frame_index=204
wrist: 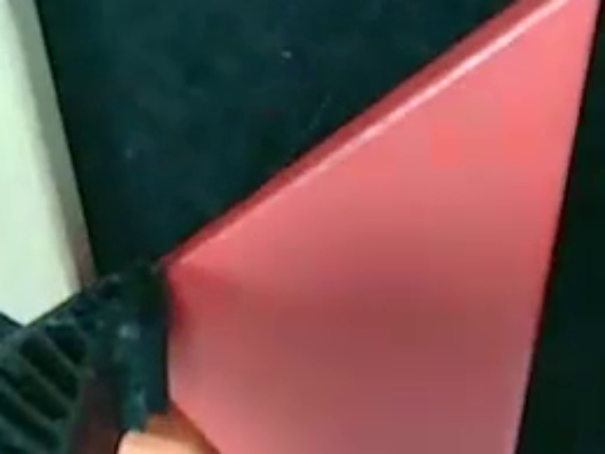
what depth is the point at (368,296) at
Roughly 116 millimeters.
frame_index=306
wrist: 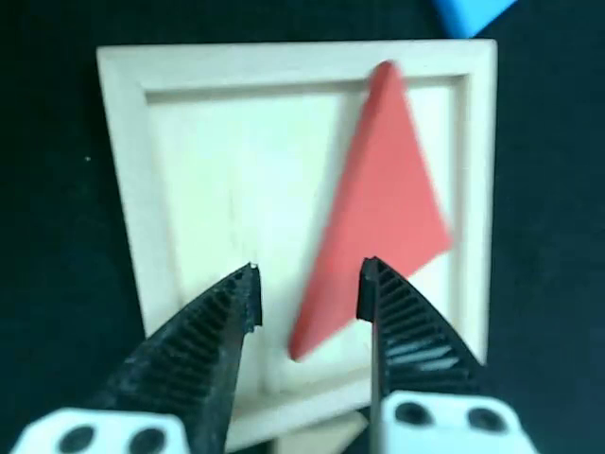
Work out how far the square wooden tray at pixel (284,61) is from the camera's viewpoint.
Roughly 122 millimeters.
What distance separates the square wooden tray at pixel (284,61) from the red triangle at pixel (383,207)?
Roughly 53 millimeters.
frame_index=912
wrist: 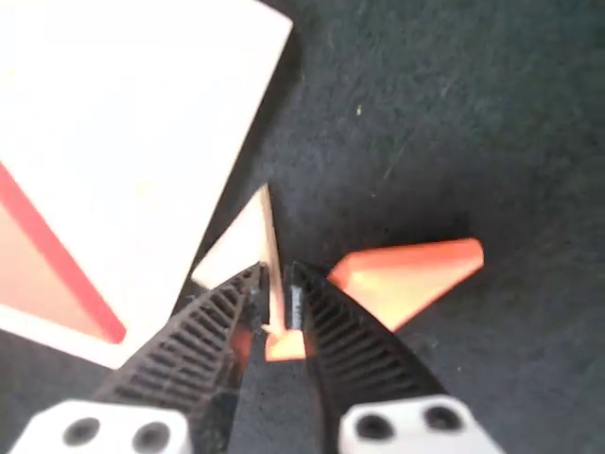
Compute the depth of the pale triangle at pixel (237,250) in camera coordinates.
Roughly 129 millimeters.
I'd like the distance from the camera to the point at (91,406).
Roughly 79 millimeters.
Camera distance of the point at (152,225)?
Roughly 125 millimeters.
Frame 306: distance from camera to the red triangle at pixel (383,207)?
Roughly 136 millimeters.
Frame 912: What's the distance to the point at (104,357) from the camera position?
Roughly 150 millimeters.
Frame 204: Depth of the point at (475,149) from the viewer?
Roughly 104 millimeters.
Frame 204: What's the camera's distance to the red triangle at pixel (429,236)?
Roughly 110 millimeters.
